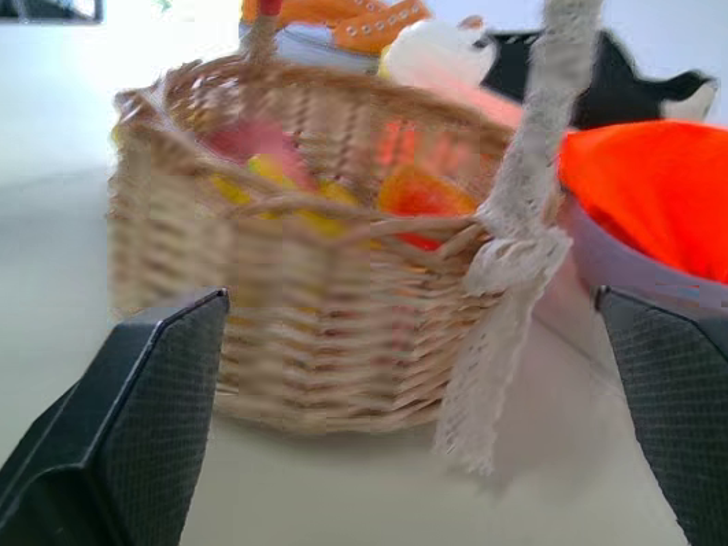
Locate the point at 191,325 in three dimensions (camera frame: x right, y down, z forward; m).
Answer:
(-0.027, 0.008, 0.084)

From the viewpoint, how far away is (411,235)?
16.7cm

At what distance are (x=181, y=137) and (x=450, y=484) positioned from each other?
16.5 centimetres

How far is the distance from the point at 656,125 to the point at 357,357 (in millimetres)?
236

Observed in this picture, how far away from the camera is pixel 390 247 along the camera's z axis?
0.534 feet

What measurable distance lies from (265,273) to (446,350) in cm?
7.4

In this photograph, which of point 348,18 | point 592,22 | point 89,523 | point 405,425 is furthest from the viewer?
point 348,18

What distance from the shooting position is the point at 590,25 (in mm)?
155

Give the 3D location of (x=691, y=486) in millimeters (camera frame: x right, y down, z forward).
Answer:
(45, 29, 73)

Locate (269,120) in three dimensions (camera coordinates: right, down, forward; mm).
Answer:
(-58, -93, 332)

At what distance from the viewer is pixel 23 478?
0.05m

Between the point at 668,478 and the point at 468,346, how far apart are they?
11.1cm

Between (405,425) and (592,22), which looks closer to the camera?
(592,22)

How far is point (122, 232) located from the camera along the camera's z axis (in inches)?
8.49

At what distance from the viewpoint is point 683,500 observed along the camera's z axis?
0.247 ft

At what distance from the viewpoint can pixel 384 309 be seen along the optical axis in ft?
0.59

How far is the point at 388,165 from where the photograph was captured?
1.121ft

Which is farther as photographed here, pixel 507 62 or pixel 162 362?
pixel 507 62

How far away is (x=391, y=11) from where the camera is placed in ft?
2.22

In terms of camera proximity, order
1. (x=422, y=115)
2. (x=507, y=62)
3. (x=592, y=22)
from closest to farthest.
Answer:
(x=592, y=22)
(x=422, y=115)
(x=507, y=62)

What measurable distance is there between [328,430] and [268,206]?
103 millimetres

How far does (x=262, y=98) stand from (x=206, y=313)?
259 mm

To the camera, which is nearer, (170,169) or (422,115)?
(170,169)
